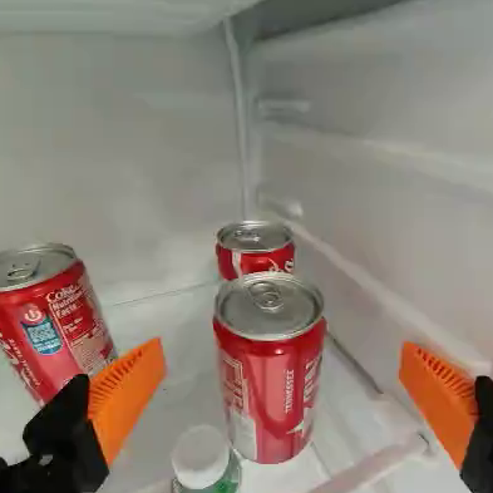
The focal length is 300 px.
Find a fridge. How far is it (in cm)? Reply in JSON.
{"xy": [453, 131], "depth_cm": 13.2}
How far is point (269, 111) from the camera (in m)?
0.276
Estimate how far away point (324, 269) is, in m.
0.252
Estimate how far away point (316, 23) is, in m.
0.196
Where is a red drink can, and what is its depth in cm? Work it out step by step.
Pixel: (252, 246)
Edge pixels: (216, 252), (292, 244)
Size in pixels = sqrt((292 - 216)**2 + (252 - 244)**2) = 76 px
Physical size ~ 5.3 cm
Depth = focal length * physical size / size in pixels = 300 * 5.3 / 76 = 20.9 cm
